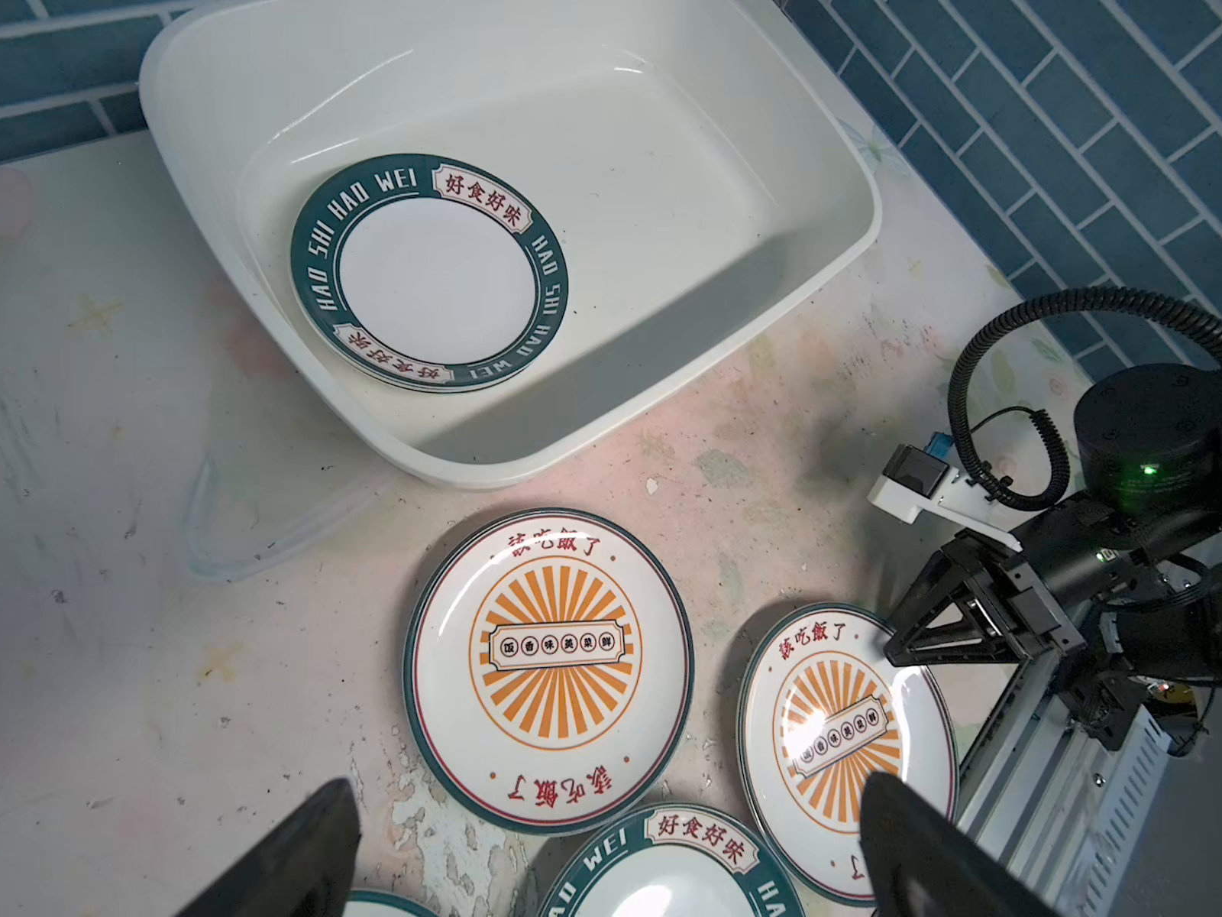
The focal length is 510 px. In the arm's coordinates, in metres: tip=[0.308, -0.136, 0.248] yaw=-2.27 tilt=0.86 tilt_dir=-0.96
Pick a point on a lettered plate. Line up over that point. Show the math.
Lettered plate: pixel (547, 670)
Where the gripper would land: (499, 719)
Gap right in the picture ≈ 0.028 m
Gap up in the picture ≈ 0.026 m
Picture right, in the arm's axes = (cos(yaw), sin(yaw)) = (cos(-2.27), sin(-2.27)) = (-0.644, -0.765)
Picture up, in the arm's axes = (-sin(yaw), cos(yaw)) = (0.765, -0.644)
Move = gap right · picture right + gap up · picture up = 0.028 · (-0.644, -0.765) + 0.026 · (0.765, -0.644) = (0.002, -0.038) m
New position = tip + move = (0.308, -0.136) + (0.002, -0.038) = (0.310, -0.174) m
Length of the move = √(0.002² + (-0.038)²) = 0.038 m
Already lined up (within 0.02 m)? 0.038 ≥ 0.02, so no
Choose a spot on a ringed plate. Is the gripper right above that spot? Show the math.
Ringed plate: pixel (674, 861)
Where the gripper would land: (499, 719)
Gap right in the picture ≈ 0.108 m
Gap up in the picture ≈ -0.076 m
Picture right, in the arm's axes = (cos(yaw), sin(yaw)) = (cos(-2.27), sin(-2.27)) = (-0.644, -0.765)
Picture up, in the arm's axes = (-sin(yaw), cos(yaw)) = (0.765, -0.644)
Move = gap right · picture right + gap up · picture up = 0.108 · (-0.644, -0.765) + (-0.076) · (0.765, -0.644) = (-0.128, -0.034) m
New position = tip + move = (0.308, -0.136) + (-0.128, -0.034) = (0.180, -0.170) m
Length of the move = √((-0.128)² + (-0.034)²) = 0.132 m
Lined up (within 0.02 m)? 0.132 ≥ 0.02, so no
